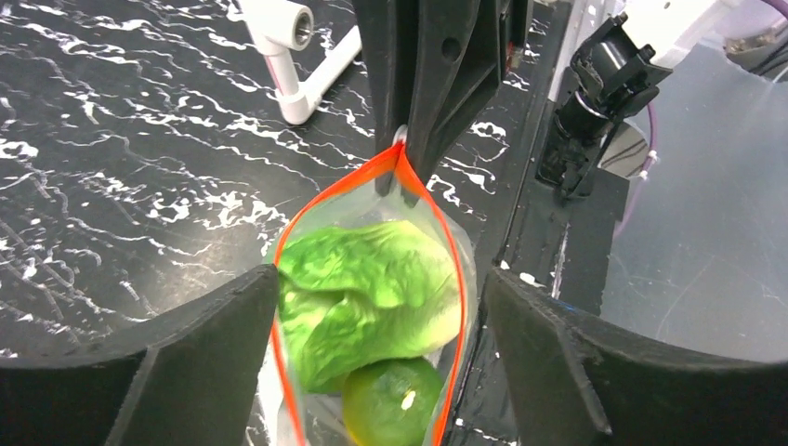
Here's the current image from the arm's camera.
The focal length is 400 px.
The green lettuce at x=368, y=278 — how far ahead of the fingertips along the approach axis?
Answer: To be level with the green lettuce at x=368, y=278, the gripper must still advance 3.6 centimetres.
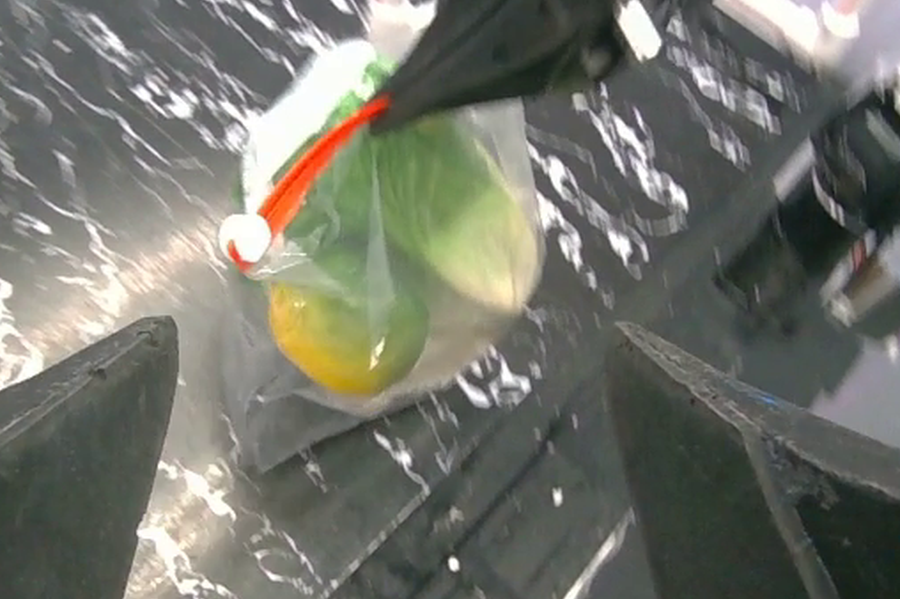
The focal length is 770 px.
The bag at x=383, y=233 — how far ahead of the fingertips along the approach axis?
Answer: To be level with the bag at x=383, y=233, the gripper must still advance 12.6 centimetres.
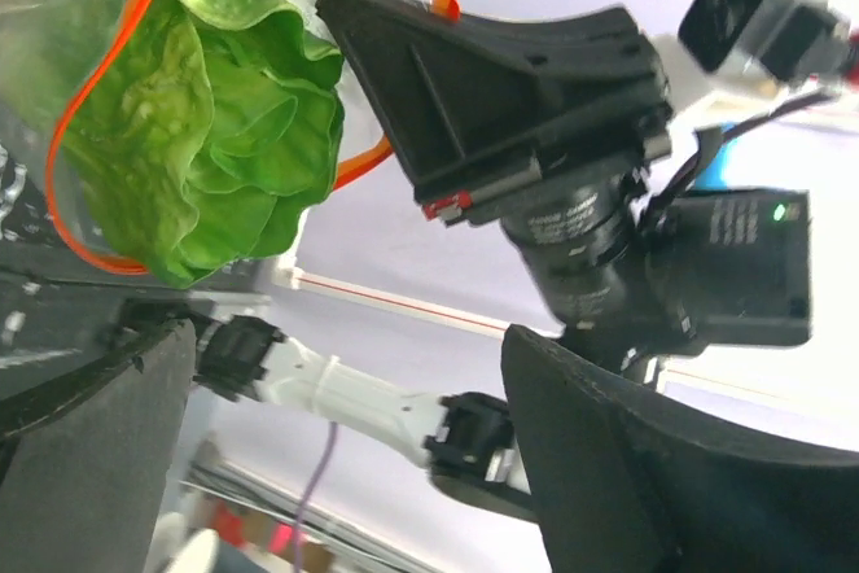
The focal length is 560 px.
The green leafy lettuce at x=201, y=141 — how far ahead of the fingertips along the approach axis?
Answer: To be level with the green leafy lettuce at x=201, y=141, the gripper must still advance 6.5 centimetres.
